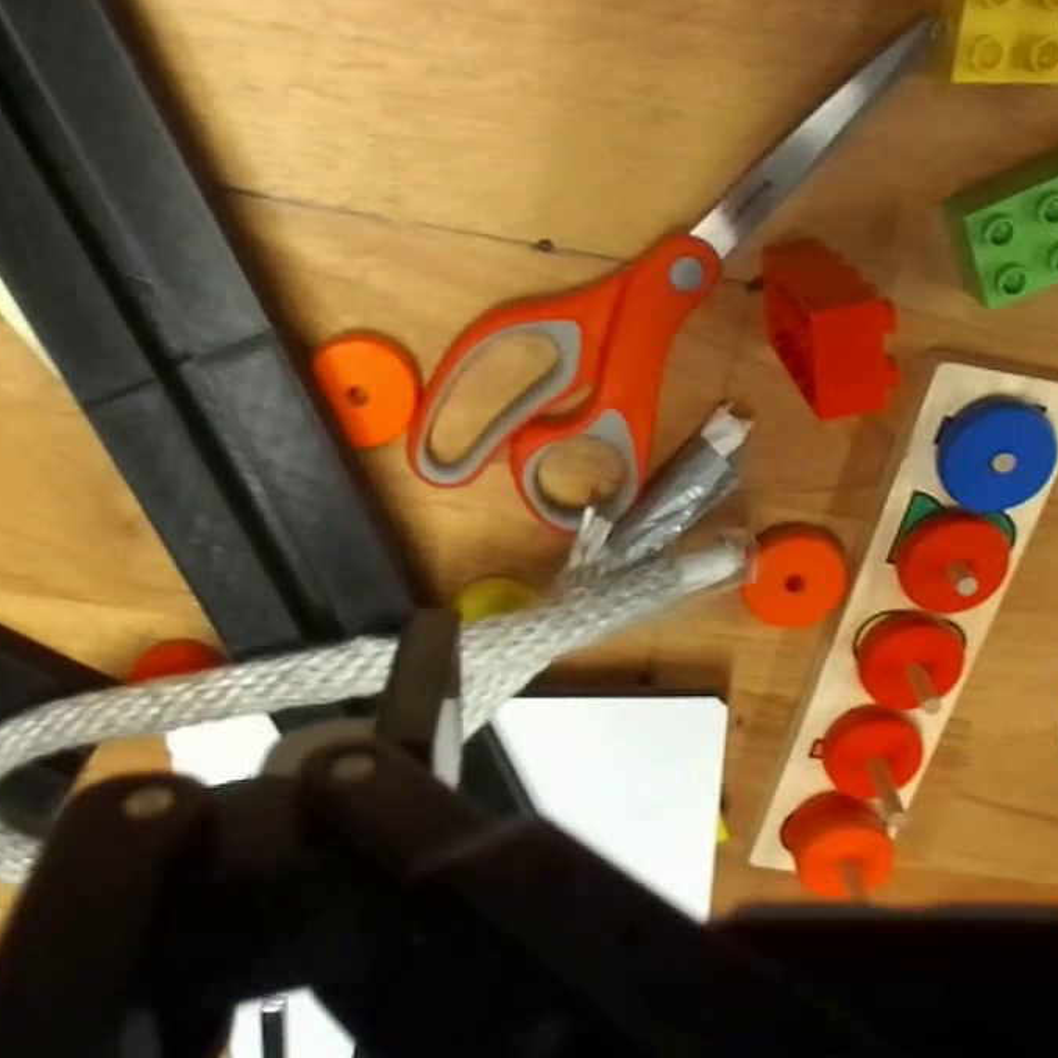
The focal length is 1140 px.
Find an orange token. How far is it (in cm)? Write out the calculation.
Location: (367, 373)
Edge pixels: (346, 336), (399, 435)
Apparent size = sqrt((399 - 346)^2 + (435 - 336)^2) = 112 px
Physical size ≈ 3.5 cm
Distance from the camera = focal length * physical size / apparent size = 1140 * 3.5 / 112 = 35.6 cm
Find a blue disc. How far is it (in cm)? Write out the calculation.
Location: (997, 439)
Edge pixels: (940, 481), (1051, 426)
Apparent size = sqrt((1051 - 940)^2 + (481 - 426)^2) = 124 px
Physical size ≈ 3.7 cm
Distance from the camera = focal length * physical size / apparent size = 1140 * 3.7 / 124 = 34.0 cm
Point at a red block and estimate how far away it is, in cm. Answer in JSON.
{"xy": [832, 319], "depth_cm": 29.7}
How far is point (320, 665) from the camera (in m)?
0.35
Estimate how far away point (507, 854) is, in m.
0.09
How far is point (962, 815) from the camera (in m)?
0.46
